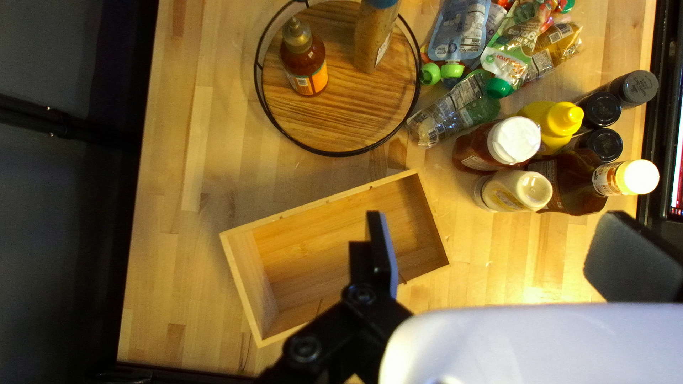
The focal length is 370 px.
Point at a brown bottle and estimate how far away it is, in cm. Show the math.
Location: (302, 47)
Opposite edges: (281, 58), (325, 54)
Size in the image = sqrt((325 - 281)^2 + (58 - 54)^2) = 44 px
Actual size: about 5.2 cm
Depth = focal length * actual size / size in the image = 370 * 5.2 / 44 = 43.7 cm
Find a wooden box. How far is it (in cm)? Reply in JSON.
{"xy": [288, 248], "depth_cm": 56.2}
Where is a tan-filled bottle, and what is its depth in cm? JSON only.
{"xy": [368, 24], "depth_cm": 41.1}
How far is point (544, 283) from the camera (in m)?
0.565
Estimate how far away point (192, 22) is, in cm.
58.3
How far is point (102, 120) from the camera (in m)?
0.723
